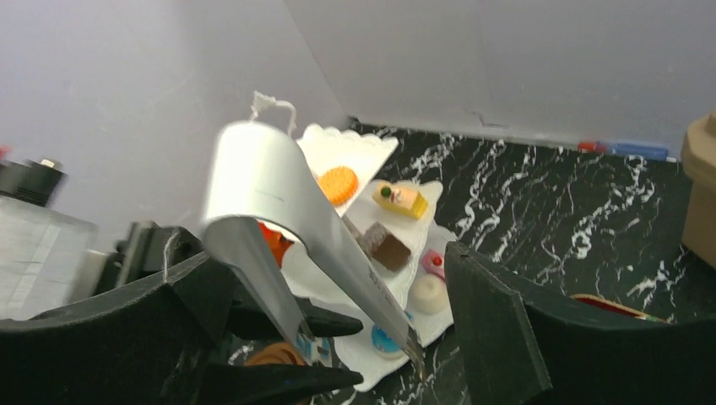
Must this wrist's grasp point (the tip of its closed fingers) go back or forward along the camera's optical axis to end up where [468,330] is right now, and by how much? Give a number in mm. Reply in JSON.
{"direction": "back", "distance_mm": 31}

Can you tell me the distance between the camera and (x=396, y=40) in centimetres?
69.8

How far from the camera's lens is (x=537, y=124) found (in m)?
0.656

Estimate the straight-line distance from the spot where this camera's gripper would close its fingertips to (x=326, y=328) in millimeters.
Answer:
70

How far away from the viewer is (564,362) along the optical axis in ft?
0.212

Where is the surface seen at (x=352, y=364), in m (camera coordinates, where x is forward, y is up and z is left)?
(0.511, -0.222, 0.009)

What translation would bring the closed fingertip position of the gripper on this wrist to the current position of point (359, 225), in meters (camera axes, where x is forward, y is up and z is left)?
(0.353, -0.009, -0.009)

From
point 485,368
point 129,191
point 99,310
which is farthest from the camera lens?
point 129,191

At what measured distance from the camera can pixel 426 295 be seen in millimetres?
520

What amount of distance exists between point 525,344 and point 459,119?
72.5cm

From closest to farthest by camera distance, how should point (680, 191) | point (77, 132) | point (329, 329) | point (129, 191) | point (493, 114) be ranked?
1. point (329, 329)
2. point (680, 191)
3. point (77, 132)
4. point (129, 191)
5. point (493, 114)

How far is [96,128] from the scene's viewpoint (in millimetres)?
577

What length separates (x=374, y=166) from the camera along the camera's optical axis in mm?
376

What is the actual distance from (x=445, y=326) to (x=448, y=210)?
0.218m

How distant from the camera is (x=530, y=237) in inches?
21.39

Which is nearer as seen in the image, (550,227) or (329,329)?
(329,329)

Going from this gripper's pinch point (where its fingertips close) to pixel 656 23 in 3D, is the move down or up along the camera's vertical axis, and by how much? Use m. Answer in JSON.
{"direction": "up", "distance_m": 0.245}

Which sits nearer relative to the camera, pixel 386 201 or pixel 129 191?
pixel 386 201

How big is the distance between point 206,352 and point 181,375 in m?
0.017

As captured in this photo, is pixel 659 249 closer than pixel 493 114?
Yes

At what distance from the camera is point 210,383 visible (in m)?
0.120

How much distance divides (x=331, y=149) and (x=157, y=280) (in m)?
0.343

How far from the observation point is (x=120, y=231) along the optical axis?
2.085 ft

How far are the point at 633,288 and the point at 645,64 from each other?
299mm

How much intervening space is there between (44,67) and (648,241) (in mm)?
861

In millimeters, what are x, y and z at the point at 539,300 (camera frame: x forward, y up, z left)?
(82, -21, -41)

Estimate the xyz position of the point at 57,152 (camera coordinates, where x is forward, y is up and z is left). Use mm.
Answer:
(547, 82, 455)
